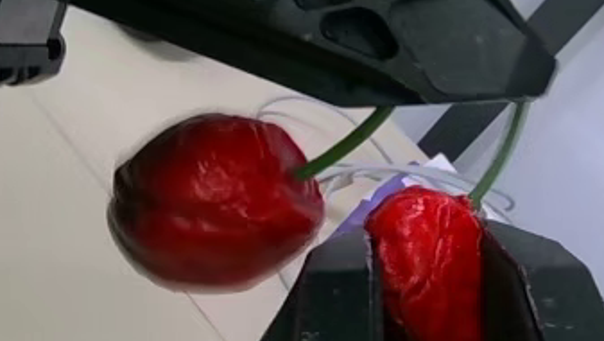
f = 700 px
Width of the red cherry at pixel 208,214 please.
Best guess: 29 mm.

